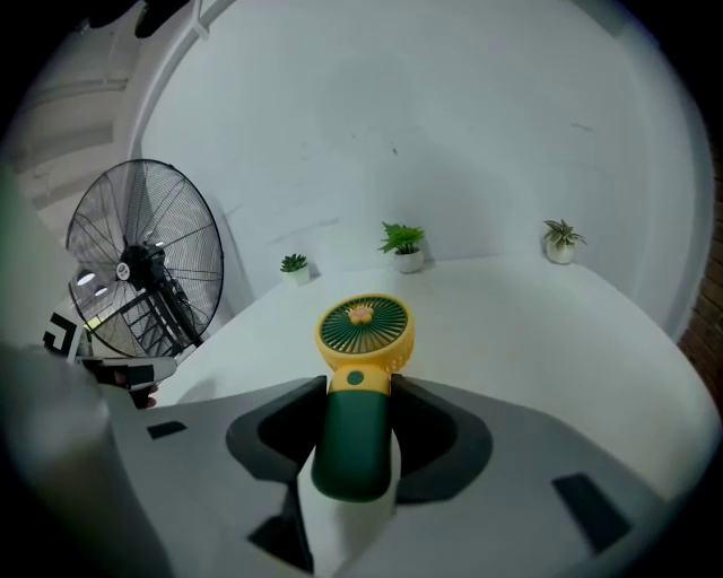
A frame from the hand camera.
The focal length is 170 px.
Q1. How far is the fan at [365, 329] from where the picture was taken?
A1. 11.4 centimeters

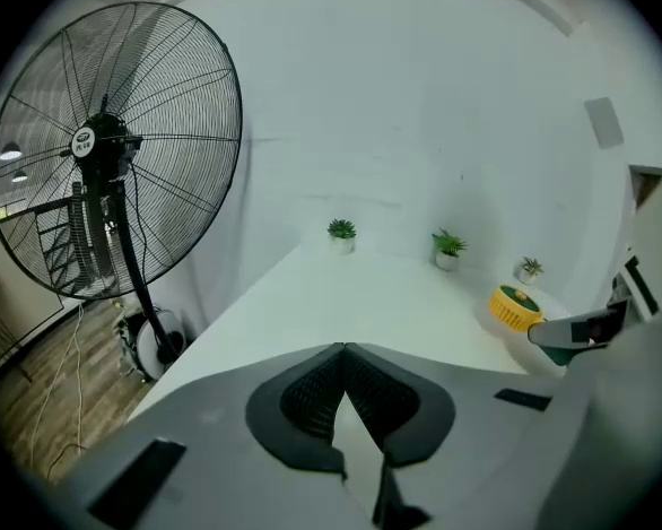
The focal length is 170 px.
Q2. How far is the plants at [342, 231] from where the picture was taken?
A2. 39.8 centimeters

